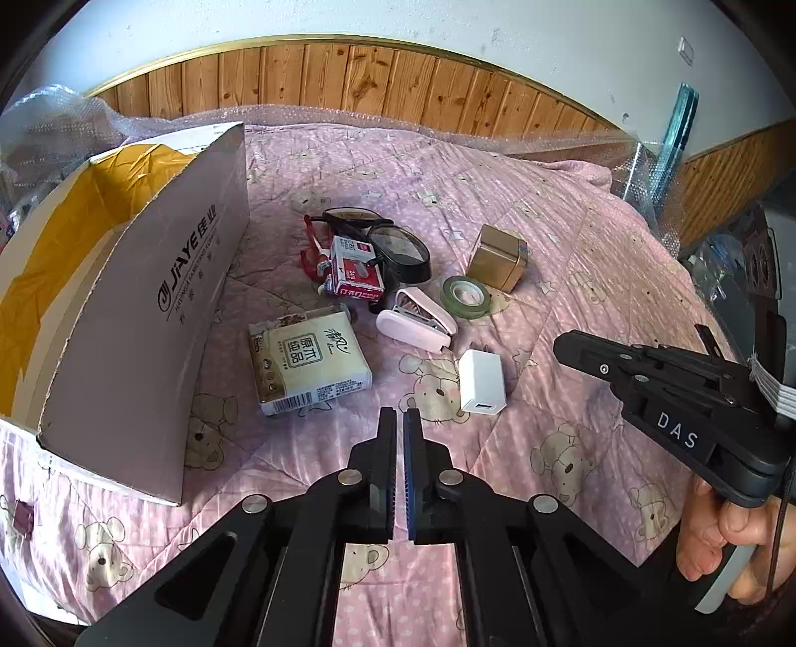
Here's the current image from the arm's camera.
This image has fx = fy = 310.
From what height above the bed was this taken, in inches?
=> 7.6 inches
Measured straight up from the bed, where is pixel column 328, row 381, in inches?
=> 0.9 inches
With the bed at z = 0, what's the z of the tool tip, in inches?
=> 2.7 inches
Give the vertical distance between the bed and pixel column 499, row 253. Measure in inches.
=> 1.5 inches
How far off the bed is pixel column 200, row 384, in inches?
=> 0.0 inches
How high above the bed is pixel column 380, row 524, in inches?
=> 4.4 inches
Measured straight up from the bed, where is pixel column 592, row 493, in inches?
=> 0.0 inches
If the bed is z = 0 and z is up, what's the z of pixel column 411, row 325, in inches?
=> 0.6 inches
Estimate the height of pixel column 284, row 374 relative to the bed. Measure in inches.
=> 0.9 inches
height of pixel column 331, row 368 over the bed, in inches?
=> 1.0 inches
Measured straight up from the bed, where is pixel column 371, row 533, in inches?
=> 4.4 inches
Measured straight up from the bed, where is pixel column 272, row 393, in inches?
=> 0.9 inches
